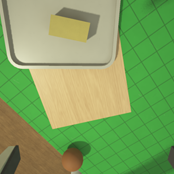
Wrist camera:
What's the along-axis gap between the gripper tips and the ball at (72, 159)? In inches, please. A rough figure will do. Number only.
8
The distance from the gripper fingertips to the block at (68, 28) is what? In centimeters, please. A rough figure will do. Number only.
23
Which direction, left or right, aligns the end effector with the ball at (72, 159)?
left
